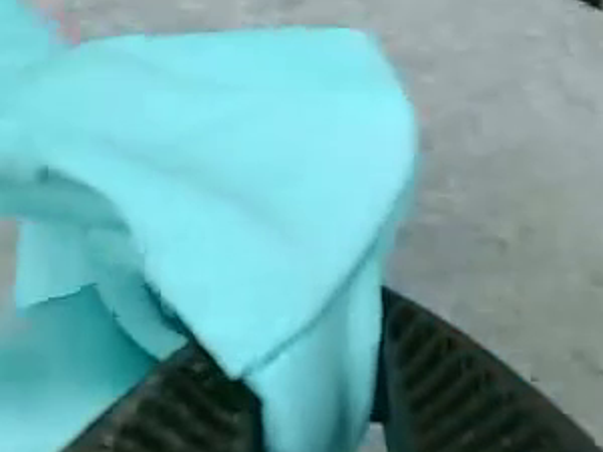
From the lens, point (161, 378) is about 11 cm away.
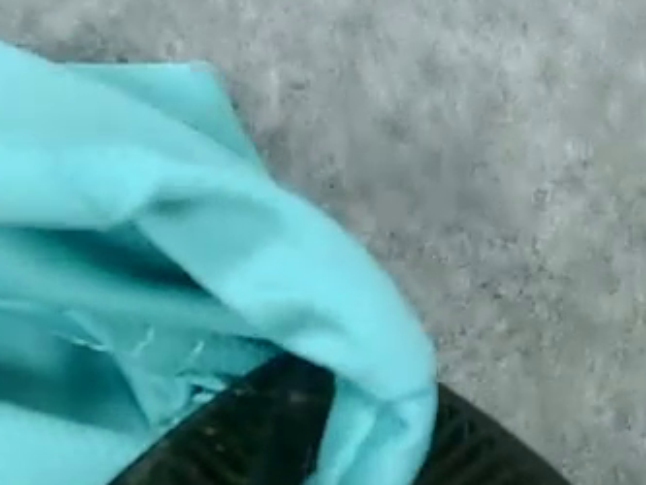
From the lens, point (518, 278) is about 16 cm away.
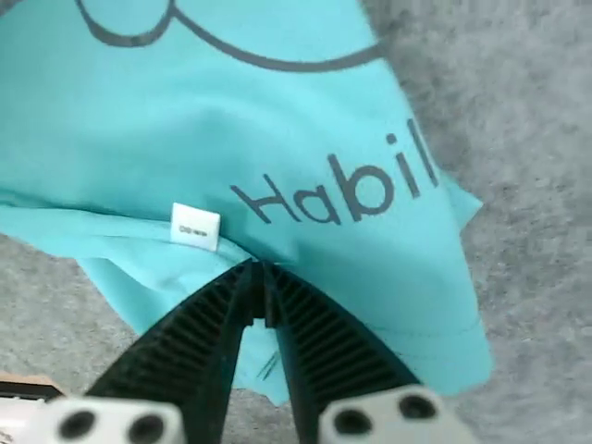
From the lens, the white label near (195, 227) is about 14 cm away.
